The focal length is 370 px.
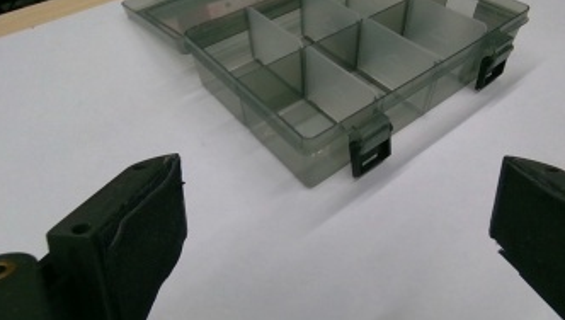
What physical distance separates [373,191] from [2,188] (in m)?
0.209

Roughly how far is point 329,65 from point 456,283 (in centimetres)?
13.2

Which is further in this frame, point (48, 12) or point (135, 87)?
point (48, 12)

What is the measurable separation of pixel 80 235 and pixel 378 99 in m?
0.153

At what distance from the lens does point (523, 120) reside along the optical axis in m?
0.225

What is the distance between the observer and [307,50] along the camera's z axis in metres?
0.221

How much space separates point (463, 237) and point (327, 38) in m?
0.141

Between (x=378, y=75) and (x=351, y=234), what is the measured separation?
122 millimetres

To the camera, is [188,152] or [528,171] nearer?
[528,171]

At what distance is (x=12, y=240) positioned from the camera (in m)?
0.194

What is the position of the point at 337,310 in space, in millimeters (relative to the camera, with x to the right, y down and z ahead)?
(24, 66, 157)

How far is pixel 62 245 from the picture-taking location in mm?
66

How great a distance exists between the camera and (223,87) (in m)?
0.236

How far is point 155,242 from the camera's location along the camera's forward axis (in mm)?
84

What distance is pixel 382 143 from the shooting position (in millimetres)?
202

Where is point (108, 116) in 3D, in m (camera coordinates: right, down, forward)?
(-0.116, -0.029, 0.258)

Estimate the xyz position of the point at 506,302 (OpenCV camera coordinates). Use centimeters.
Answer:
(9.9, 6.3, 15.3)

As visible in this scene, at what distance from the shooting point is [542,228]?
0.076 m

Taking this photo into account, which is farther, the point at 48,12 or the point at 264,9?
the point at 48,12

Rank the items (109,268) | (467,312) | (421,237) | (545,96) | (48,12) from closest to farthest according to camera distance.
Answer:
(109,268) < (467,312) < (421,237) < (545,96) < (48,12)

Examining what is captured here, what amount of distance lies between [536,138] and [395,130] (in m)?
0.087

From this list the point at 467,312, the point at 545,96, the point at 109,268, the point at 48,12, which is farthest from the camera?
the point at 48,12

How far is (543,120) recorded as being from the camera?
225mm
